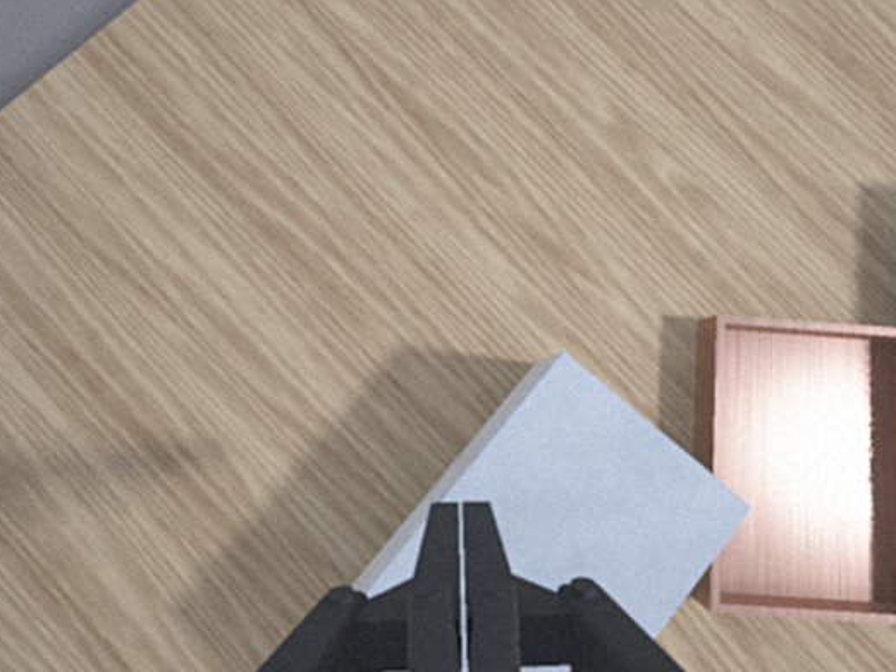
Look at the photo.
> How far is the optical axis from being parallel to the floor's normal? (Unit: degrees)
7 deg.
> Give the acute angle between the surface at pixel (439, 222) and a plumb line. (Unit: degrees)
90 deg.
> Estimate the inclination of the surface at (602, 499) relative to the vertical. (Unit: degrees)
90 deg.
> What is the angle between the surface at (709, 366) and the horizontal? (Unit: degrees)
88 deg.
